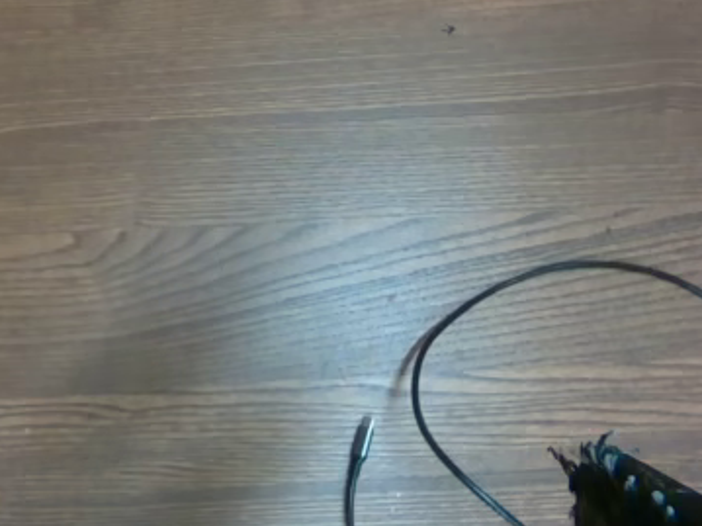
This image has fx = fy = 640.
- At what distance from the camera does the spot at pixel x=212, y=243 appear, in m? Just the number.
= 0.481
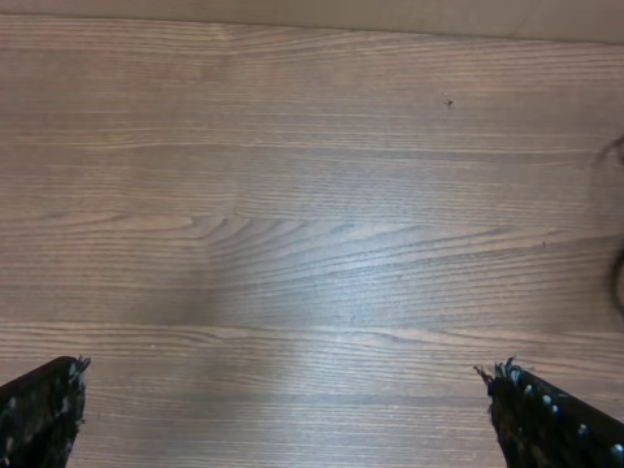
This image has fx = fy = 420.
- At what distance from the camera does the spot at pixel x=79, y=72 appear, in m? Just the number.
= 0.506
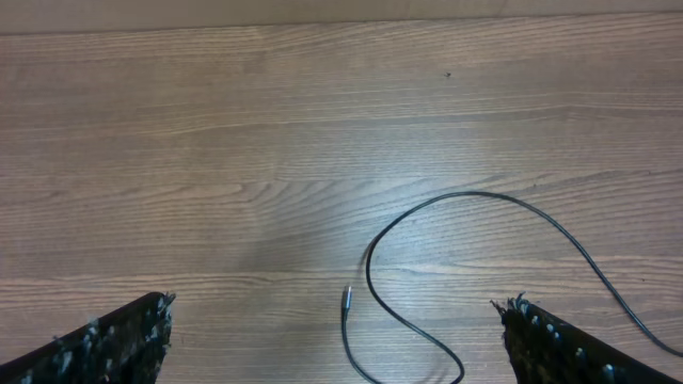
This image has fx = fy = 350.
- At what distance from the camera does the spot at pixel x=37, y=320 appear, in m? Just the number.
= 0.458
